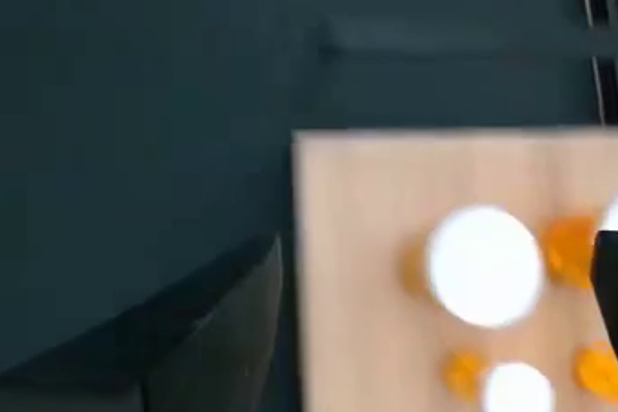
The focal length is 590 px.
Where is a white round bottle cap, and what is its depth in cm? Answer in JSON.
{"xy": [482, 269], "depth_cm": 22.7}
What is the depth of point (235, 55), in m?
0.333
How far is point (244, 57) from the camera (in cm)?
33.4
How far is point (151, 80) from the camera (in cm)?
32.1
